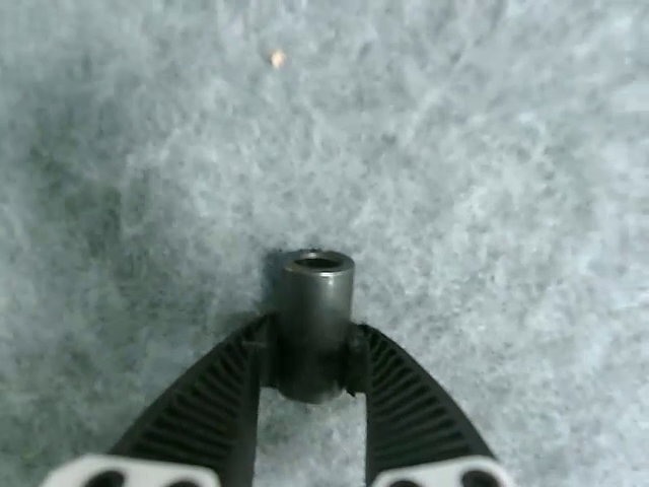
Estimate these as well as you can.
### Along the viewing direction, how far away is the spot at (356,415) in meters?
0.125m, roughly.

### How far away from the viewer does the spot at (150,119) sit in meters?
Approximately 0.109m.

### If I'm looking through this camera, how far away is the spot at (491,232) in meters?
I'd estimate 0.105m.

### In this photo, does the spot at (171,331) lie less than 0.05m from the point the shot was taken from? Reply YES or NO.
NO

### Could you work out the distance between the dark sleeve seen at (316,304) and the spot at (356,415) in meters?
0.042m or so.

### Can you measure the spot at (151,42) to the spot at (420,276) in meters?
About 0.082m, straight-line.

